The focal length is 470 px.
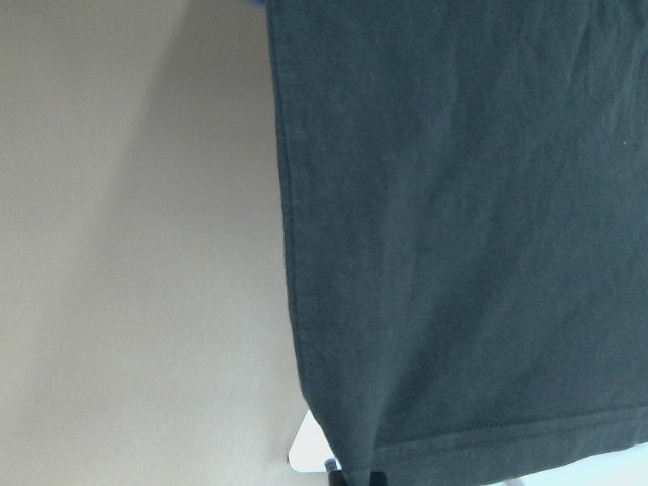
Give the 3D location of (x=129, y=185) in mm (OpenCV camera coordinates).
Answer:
(-108, -33, 261)

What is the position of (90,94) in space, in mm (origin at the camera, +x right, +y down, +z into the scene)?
(-117, -76, 235)

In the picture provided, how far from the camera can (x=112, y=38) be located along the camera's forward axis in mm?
229

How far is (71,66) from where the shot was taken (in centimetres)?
22.8

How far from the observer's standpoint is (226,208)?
0.285m

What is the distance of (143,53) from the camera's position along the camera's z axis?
0.770 feet

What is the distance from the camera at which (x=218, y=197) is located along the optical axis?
28.0cm

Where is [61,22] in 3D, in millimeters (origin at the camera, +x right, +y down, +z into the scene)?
(-123, -105, 219)

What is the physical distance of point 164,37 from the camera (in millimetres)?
235

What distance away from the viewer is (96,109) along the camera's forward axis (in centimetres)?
23.9

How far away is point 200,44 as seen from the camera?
0.790ft

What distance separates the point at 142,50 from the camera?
234 mm
